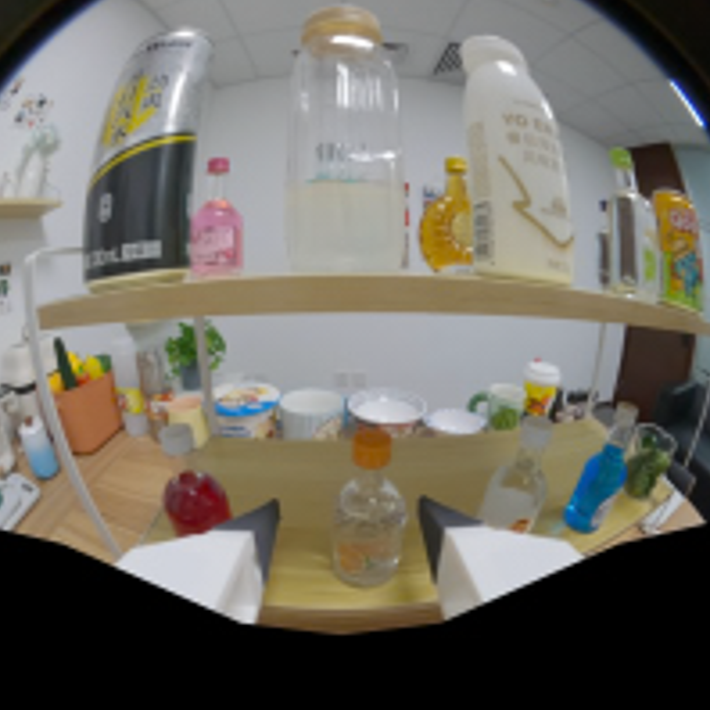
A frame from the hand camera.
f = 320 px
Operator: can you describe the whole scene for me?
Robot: a two-level wooden rack in a white-walled room holds lots of drink containers, with a tall can, glass bottles and a white bottle up top. more bottles, bowls and cups sit lower down, and there's a green plant and an orange container off to the left. a gripper is poking in from the bottom of the view.
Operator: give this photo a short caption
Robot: gripper reaching toward bottles on a shelf
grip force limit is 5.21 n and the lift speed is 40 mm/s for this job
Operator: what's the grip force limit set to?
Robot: 5.21 n
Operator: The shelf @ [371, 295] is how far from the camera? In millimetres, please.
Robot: Roughly 88mm
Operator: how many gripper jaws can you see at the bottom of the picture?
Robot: there are two gripper jaws.
